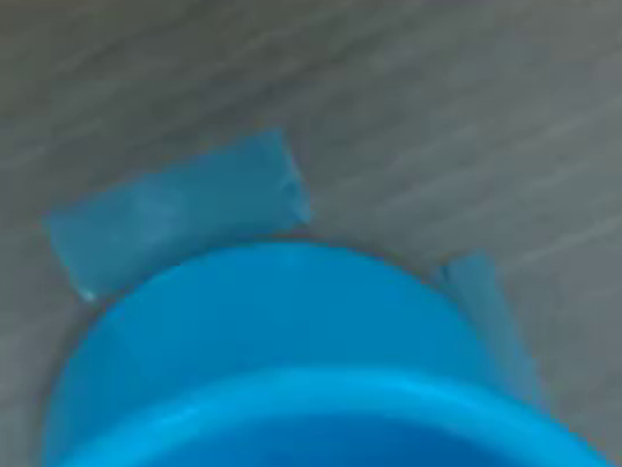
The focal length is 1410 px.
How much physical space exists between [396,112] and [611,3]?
3.8cm

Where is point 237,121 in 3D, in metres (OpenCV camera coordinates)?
(-0.012, -0.019, 0.238)

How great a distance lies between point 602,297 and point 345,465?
0.178 ft

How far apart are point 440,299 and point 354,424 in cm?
2.9

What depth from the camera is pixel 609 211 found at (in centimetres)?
25.1

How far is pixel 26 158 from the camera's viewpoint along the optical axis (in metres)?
0.236

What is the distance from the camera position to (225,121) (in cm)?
23.8

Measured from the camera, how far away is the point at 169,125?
0.778ft

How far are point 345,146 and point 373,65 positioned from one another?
0.015 meters

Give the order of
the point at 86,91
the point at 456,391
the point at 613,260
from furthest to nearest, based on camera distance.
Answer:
the point at 613,260 → the point at 86,91 → the point at 456,391

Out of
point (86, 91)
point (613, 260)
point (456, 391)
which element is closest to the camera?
point (456, 391)

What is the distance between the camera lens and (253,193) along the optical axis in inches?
9.55

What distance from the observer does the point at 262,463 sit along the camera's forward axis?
0.844 ft

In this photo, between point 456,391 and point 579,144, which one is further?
point 579,144

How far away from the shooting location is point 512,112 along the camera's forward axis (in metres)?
0.243

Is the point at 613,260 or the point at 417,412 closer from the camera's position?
the point at 417,412

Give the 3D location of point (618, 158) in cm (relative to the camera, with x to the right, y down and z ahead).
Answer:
(5.2, -1.3, 24.8)

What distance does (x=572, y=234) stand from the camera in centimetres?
25.2

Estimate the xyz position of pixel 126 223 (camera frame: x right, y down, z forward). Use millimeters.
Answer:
(-32, -2, 242)

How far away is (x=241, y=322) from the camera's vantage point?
0.204 metres

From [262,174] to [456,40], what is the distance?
3.9 cm
